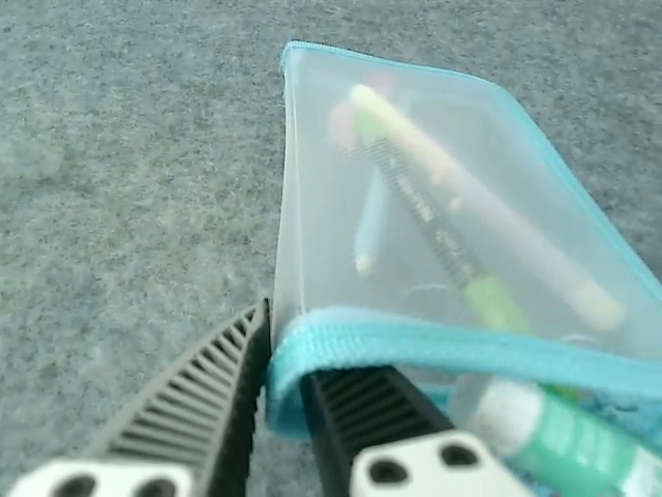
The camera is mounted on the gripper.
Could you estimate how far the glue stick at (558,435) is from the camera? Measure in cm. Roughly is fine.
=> ~11 centimetres
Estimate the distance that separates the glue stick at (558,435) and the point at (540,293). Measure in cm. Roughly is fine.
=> ~10 centimetres
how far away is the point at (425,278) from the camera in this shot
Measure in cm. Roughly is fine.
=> ~20 centimetres
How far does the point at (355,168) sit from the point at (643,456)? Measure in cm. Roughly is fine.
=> ~16 centimetres
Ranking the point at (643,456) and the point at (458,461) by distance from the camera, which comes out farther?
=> the point at (643,456)
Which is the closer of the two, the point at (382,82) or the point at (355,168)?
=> the point at (355,168)
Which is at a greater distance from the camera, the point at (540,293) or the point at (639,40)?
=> the point at (639,40)
